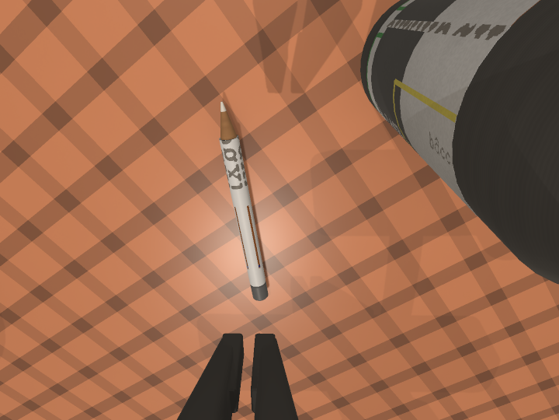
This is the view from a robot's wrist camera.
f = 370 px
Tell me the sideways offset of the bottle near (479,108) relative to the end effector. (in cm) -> 4.5 cm to the right
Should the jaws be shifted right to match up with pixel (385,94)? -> yes
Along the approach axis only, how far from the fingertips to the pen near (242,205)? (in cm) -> 8.3 cm
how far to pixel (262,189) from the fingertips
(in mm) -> 93 mm
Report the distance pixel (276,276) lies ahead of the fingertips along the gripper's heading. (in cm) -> 9.1 cm
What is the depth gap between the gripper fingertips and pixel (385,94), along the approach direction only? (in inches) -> 1.8 in
